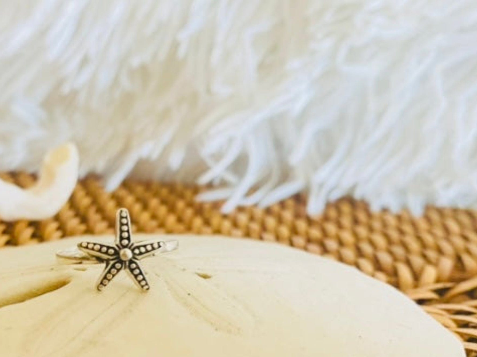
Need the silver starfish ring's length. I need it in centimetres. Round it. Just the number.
2
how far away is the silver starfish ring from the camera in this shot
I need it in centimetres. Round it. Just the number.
19
